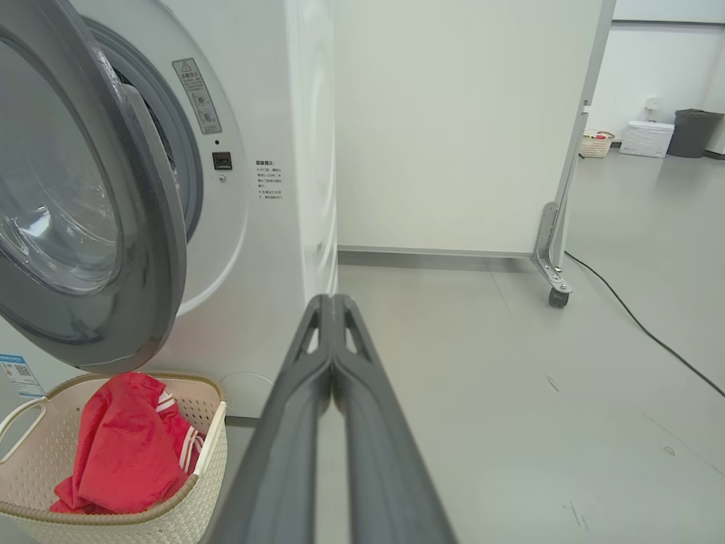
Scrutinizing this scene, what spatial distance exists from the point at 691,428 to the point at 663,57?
10.595 ft

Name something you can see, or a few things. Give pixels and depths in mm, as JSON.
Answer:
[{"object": "door", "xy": [152, 249], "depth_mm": 299}]

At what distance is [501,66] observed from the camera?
952mm

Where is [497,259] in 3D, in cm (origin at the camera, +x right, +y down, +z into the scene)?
(44.7, -4.0, 130.5)

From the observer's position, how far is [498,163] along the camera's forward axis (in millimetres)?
1046

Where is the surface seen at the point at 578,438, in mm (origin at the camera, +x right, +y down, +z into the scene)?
(374, 290, 659)

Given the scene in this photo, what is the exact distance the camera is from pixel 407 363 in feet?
2.69

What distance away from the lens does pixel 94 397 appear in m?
0.49

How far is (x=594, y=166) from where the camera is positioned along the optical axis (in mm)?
2599

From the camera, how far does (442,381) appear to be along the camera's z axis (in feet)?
2.54

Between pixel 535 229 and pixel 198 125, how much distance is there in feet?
3.18

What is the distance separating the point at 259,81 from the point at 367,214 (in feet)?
2.43

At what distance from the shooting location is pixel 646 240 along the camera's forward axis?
57.81 inches

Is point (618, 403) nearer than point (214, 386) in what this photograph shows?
No

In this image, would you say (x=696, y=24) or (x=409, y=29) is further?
(x=696, y=24)

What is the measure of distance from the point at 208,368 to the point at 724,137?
142.00 inches

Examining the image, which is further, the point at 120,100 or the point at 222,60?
the point at 222,60

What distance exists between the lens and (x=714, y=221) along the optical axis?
65.68 inches
